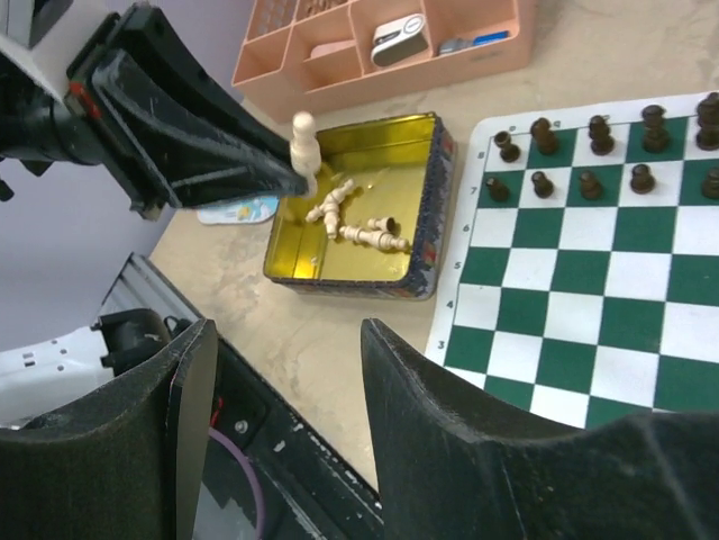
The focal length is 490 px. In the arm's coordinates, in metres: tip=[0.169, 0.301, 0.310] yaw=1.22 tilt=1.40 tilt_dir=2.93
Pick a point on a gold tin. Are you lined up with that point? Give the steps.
Gold tin: pixel (393, 169)
Where the gripper would land if lowered straight down: (536, 435)
Offset right in the image ≈ -0.082 m
Offset up in the image ≈ 0.276 m
Image right, in the arm's axes = (cos(yaw), sin(yaw)) = (cos(1.22), sin(1.22)) = (0.344, 0.939)
Image up, in the arm's axes = (-sin(yaw), cos(yaw)) = (-0.939, 0.344)
Move = offset right × image right + offset up × image up = -0.082 × (0.344, 0.939) + 0.276 × (-0.939, 0.344) = (-0.287, 0.018) m
Target = tip + move = (0.169, 0.301) + (-0.287, 0.018) = (-0.118, 0.319) m
Length of the move = √((-0.287)² + 0.018²) = 0.288 m
Lined up (within 0.02 m)? 0.288 ≥ 0.02, so no
